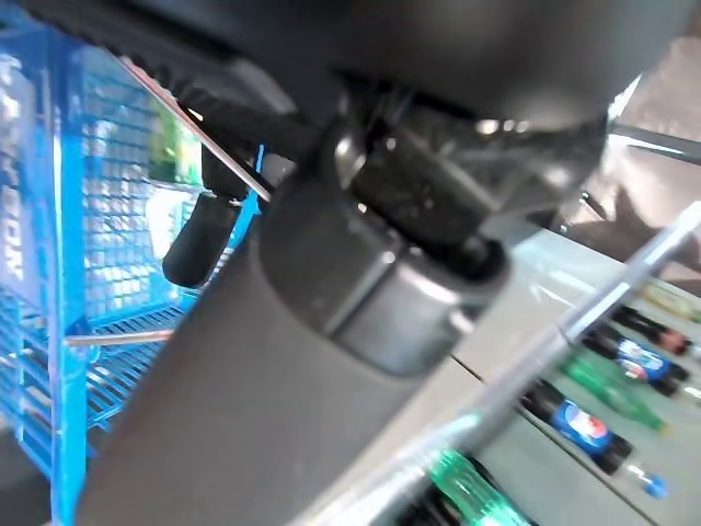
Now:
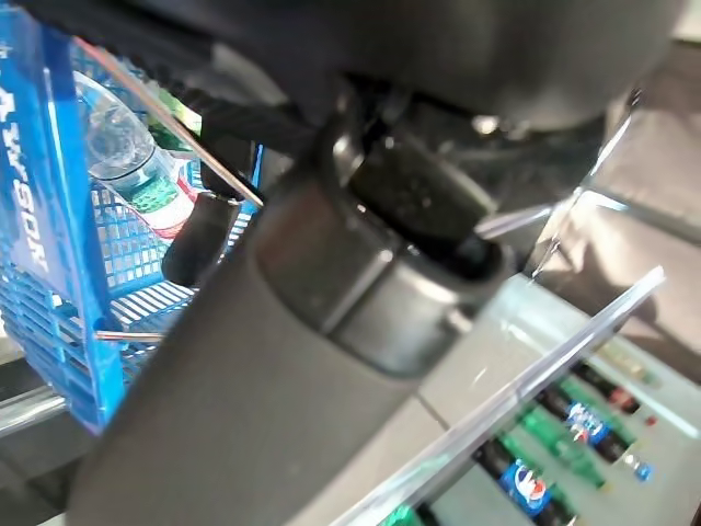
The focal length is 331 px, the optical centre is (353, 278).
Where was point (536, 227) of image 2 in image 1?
hidden
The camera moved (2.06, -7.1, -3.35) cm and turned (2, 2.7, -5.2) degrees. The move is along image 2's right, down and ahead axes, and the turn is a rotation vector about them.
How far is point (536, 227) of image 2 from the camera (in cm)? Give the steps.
Match in image 1: hidden, so can't triangulate
Depth by eye ≈ 130.8 cm
